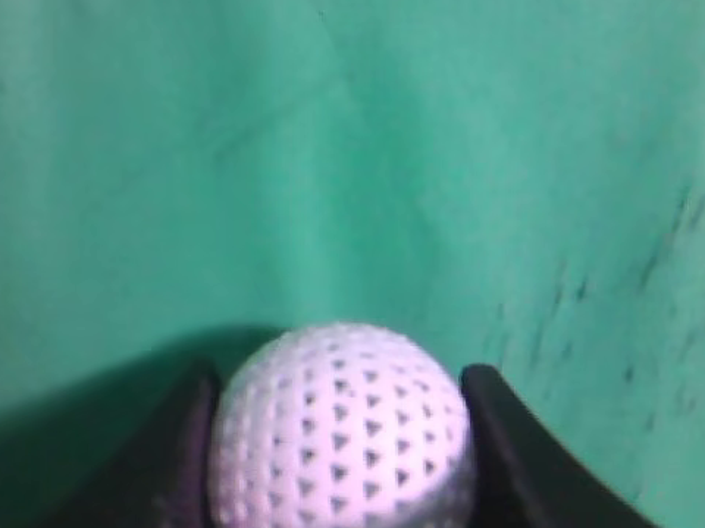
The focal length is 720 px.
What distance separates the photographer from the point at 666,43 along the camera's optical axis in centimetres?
13.3

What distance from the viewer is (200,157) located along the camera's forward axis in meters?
0.139

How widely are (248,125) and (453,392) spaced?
65 millimetres

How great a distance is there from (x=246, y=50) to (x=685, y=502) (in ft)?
0.417

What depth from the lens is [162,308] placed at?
147mm

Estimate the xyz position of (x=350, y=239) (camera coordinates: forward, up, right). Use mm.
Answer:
(142, 5, 0)

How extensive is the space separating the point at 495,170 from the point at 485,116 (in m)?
0.011

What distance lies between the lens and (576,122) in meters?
0.136

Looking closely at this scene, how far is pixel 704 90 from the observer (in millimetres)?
135

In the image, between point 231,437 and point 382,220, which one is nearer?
point 231,437

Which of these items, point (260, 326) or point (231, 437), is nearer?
point (231, 437)

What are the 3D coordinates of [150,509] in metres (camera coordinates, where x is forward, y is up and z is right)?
(0.077, -0.025, -0.021)

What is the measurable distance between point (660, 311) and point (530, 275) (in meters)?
0.026

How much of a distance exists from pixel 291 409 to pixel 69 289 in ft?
0.232

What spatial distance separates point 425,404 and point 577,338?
59mm

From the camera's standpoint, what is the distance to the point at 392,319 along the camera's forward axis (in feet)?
0.478

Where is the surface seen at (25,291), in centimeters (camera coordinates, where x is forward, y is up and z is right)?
(14.7, -0.5, -6.6)

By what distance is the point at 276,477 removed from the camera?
0.094 meters

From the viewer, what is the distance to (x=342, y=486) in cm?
9.2

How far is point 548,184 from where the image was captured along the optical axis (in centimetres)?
13.9
